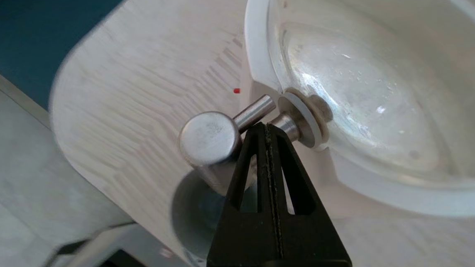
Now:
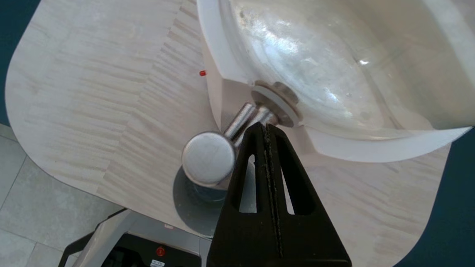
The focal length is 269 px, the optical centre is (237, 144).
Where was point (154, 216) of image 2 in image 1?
[150, 230]
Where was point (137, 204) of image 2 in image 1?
[137, 212]
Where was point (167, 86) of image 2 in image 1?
[201, 105]
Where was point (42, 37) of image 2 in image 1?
[106, 38]
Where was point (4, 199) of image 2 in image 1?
[25, 183]
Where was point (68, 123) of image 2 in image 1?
[100, 116]
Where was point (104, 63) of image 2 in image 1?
[150, 71]
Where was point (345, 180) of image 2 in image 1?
[363, 249]
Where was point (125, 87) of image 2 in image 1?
[162, 97]
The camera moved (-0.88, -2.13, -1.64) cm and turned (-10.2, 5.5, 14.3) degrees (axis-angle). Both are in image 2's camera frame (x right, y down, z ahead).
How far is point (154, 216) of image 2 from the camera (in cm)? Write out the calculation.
Same point in image 1: (150, 230)
Lens distortion: small
Corrected for the turn = (150, 230) rotated by (10.2, -5.5, -14.3) degrees = (144, 203)
Shift in y = 203 − 216 = -13 px
Pixels from centre = 203 − 144 = 59 px
Depth = (focal length × move down − pixels from centre × move ahead) ÷ shift = (269 × (-2.13) − 59 × (-1.64)) ÷ (-13) = (-572.97 − (-96.76)) ÷ (-13) = -476.21 ÷ (-13) = 36.6 cm
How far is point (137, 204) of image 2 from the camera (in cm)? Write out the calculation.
Same point in image 1: (137, 212)
Lens distortion: small
Corrected for the turn = (137, 212) rotated by (10.2, -5.5, -14.3) degrees = (125, 190)
Shift in y = 190 − 204 = -14 px
Pixels from centre = 190 − 144 = 46 px
Depth = (focal length × move down − pixels from centre × move ahead) ÷ shift = (269 × (-2.13) − 46 × (-1.64)) ÷ (-14) = (-572.97 − (-75.44)) ÷ (-14) = -497.53 ÷ (-14) = 35.5 cm
